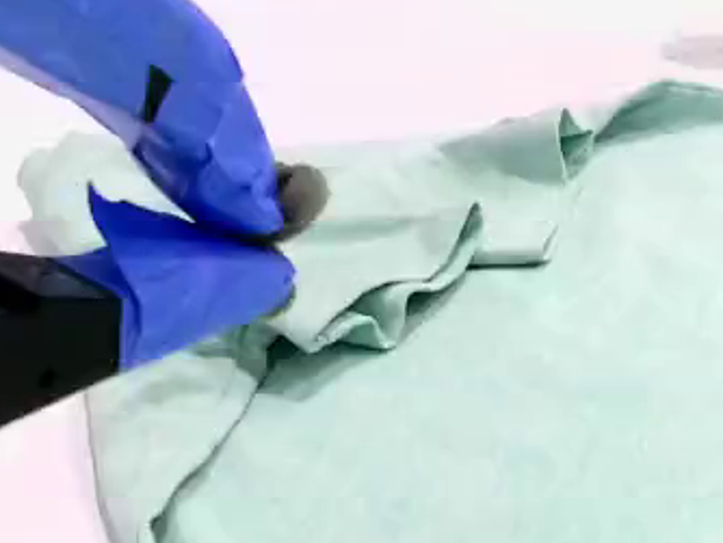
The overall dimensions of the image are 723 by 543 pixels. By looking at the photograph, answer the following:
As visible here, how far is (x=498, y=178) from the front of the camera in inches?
10.35

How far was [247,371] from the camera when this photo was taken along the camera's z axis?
194 mm

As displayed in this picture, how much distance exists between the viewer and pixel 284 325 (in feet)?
0.635

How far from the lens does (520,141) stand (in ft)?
0.867

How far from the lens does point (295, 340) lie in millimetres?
190

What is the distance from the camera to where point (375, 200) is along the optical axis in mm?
258

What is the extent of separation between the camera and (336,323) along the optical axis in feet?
0.631
